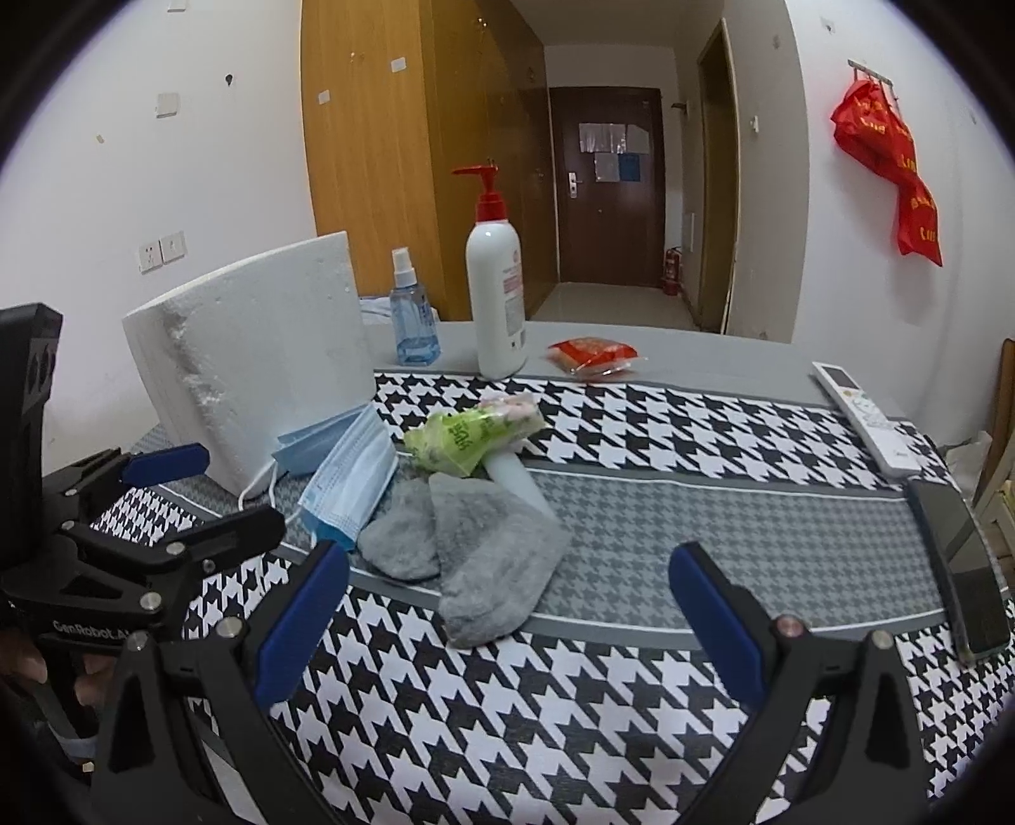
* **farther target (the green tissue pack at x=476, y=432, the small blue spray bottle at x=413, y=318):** The small blue spray bottle.
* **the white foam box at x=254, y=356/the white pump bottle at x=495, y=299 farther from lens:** The white pump bottle.
